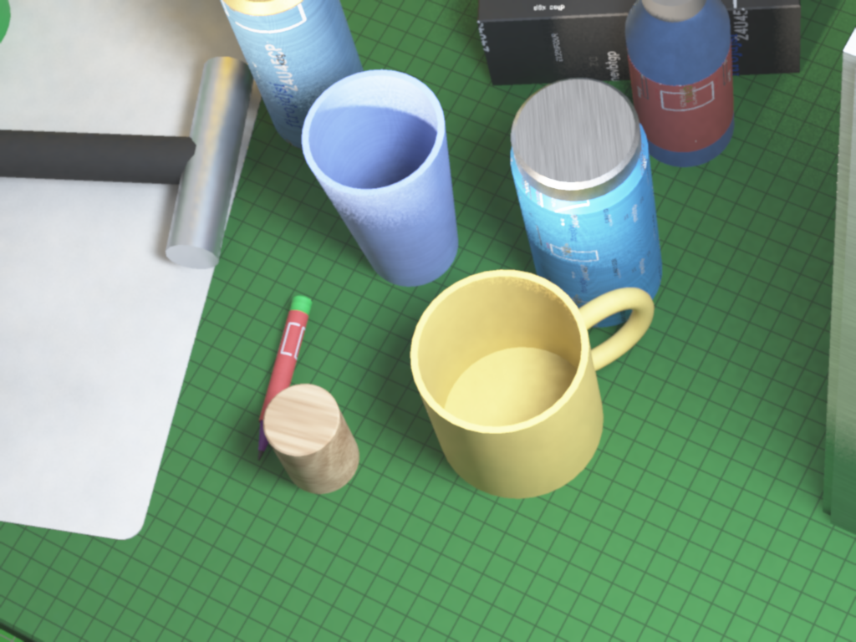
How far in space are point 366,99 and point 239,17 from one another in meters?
0.070

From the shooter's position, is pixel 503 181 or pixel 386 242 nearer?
pixel 386 242

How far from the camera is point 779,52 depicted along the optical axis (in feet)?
3.367

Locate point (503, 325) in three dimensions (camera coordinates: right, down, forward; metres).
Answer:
(0.036, 0.002, 0.975)

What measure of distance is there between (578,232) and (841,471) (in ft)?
0.503

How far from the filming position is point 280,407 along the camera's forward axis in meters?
0.952

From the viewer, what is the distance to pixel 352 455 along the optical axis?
97.5cm

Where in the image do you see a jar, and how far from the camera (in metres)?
(587, 191), 0.879 metres

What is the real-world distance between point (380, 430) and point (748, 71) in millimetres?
262

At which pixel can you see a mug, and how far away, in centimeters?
(517, 374), 99.2 centimeters

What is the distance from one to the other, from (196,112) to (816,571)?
390 mm

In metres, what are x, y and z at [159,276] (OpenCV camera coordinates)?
(-0.137, -0.023, 1.049)

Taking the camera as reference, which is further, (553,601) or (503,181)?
(503,181)

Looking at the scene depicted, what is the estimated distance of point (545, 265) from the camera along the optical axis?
955 mm

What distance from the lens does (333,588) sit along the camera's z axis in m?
0.964

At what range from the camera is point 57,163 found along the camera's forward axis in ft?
3.487

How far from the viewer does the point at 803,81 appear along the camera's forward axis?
1041 mm

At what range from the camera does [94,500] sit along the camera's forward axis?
100.1 cm

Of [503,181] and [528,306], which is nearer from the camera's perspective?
[528,306]
